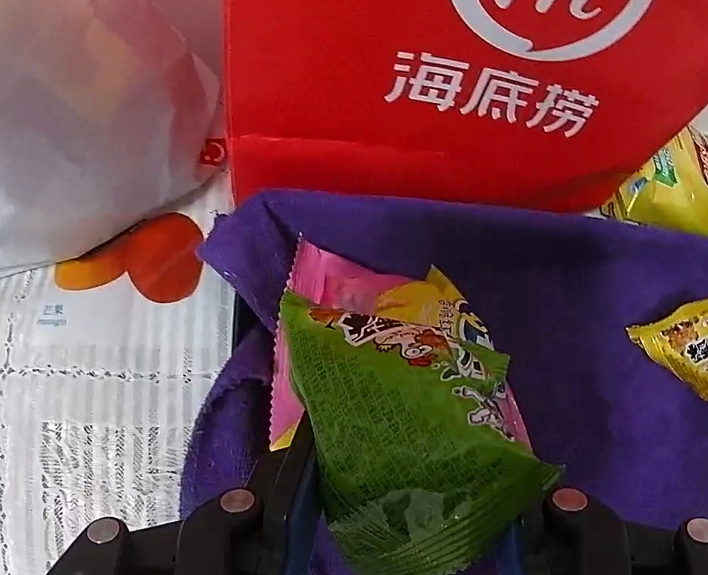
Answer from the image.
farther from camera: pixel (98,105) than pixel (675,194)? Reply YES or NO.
NO.
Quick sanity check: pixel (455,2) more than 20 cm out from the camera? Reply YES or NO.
NO.
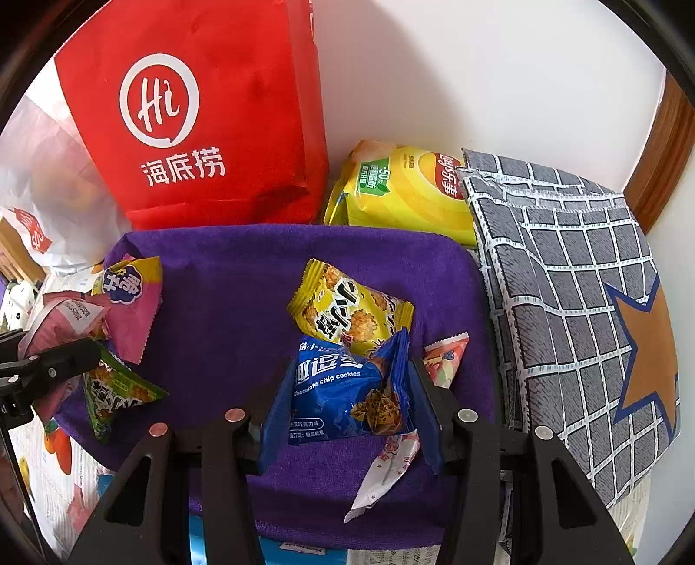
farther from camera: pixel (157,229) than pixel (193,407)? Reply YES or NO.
YES.
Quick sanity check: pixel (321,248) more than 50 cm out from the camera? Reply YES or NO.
NO.
